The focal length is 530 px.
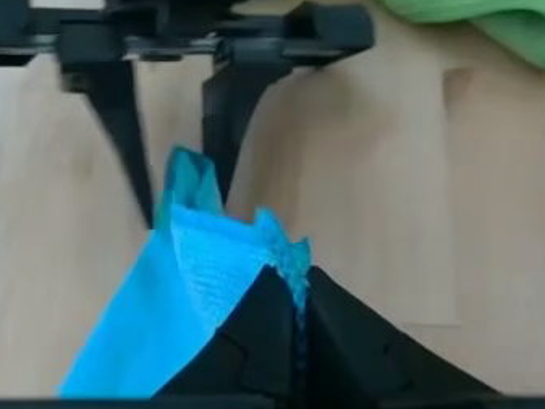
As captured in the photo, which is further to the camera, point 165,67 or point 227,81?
point 165,67

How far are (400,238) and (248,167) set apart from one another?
0.280 ft

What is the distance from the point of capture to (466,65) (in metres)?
0.272

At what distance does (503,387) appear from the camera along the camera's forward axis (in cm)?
19.9

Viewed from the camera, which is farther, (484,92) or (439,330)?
(484,92)

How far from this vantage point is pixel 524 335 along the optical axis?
0.206 meters

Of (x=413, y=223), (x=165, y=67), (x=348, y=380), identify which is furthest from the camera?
(x=165, y=67)

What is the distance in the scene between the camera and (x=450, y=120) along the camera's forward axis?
25.9cm

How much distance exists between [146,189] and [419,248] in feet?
0.403

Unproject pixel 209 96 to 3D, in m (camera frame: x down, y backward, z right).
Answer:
(-0.053, -0.253, -0.031)

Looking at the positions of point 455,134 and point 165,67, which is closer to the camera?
point 455,134

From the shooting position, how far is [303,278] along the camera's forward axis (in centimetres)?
9.9

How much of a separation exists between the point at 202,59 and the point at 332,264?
15.7 centimetres

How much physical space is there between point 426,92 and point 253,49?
0.095 metres

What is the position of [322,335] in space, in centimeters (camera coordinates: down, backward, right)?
(2.0, -7.9, 0.7)

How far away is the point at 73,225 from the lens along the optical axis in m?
0.279

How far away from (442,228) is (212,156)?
108 mm

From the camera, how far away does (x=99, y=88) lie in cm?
21.0

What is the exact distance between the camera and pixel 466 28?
0.283 meters

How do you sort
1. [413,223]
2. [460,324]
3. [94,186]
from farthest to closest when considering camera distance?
[94,186]
[413,223]
[460,324]

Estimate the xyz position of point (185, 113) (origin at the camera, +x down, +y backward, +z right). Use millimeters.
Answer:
(-52, -299, -51)

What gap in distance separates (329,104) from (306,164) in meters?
0.038

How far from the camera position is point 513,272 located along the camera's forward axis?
21.8cm
